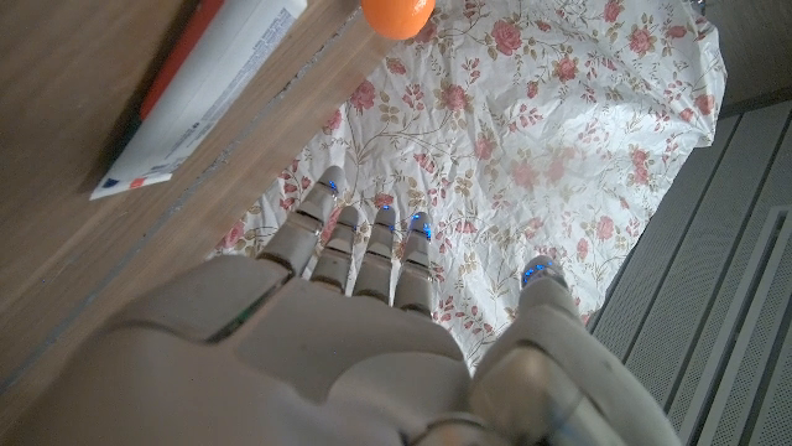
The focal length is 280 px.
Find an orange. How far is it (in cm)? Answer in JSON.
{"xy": [397, 17], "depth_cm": 26.2}
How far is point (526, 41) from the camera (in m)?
0.66
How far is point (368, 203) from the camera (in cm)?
59.8
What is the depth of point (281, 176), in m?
0.54
